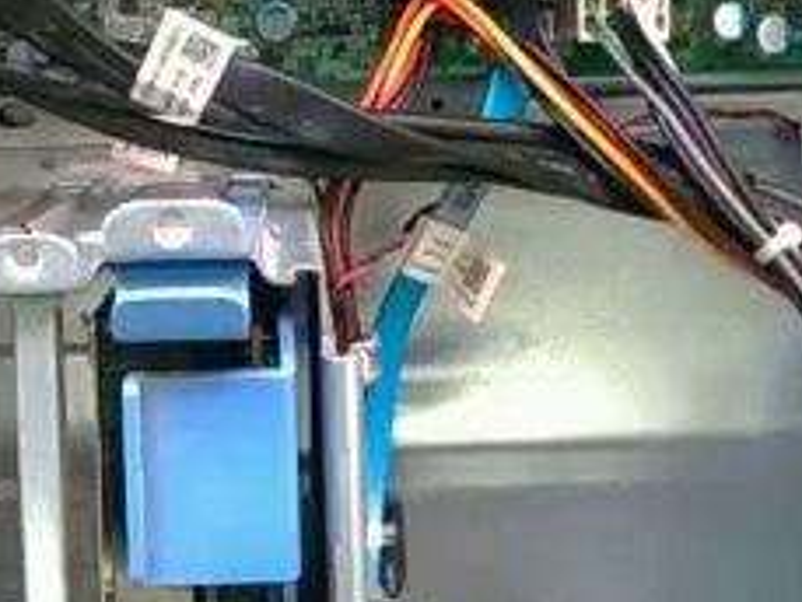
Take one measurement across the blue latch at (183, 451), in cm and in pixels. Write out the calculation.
True span ≈ 2.1 cm
Edge pixels: (122, 454), (297, 447)
Apparent span = √((297 − 122)² + (454 − 447)²) = 175 px
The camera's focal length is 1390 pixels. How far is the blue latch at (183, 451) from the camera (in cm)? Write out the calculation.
Depth = focal length × true span / apparent span = 1390 × 2.1 / 175 = 16.7 cm
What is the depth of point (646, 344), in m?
0.328
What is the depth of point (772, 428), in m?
0.328
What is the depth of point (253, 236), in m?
0.171
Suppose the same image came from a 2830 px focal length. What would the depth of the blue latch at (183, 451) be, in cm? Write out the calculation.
Depth = focal length × true span / apparent span = 2830 × 2.1 / 175 = 34.0 cm
